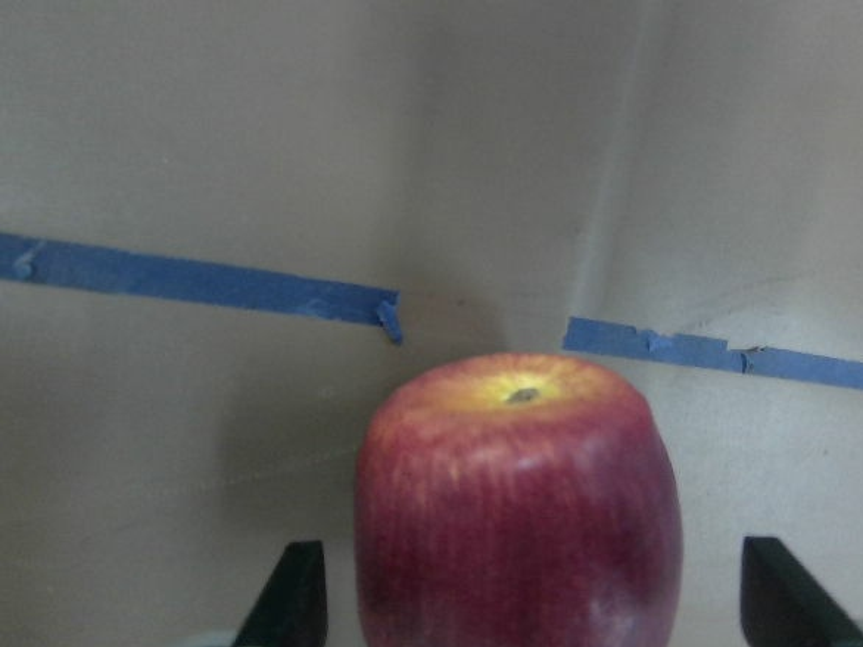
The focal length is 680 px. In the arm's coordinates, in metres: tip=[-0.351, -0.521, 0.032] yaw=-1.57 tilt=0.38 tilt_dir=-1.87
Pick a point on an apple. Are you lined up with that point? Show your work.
Apple: at (519, 531)
Spot straight below the gripper: (528, 554)
Gap right in the picture ~ -0.012 m
Gap up in the picture ~ 0.021 m
Picture right, in the arm's axes = (cos(yaw), sin(yaw)) = (cos(-1.57), sin(-1.57)) = (0.001, -1.000)
Picture up, in the arm's axes = (-sin(yaw), cos(yaw)) = (1.000, 0.001)
Move = gap right * picture right + gap up * picture up = -0.012 * (0.001, -1.000) + 0.021 * (1.000, 0.001) = (0.021, 0.012) m
Goal = tip + move = (-0.351, -0.521) + (0.021, 0.012) = (-0.330, -0.509) m
Length of the move = sqrt(0.021**2 + 0.012**2) = 0.024 m
Lined up (within 0.02 m)? 0.024 >= 0.02, so no
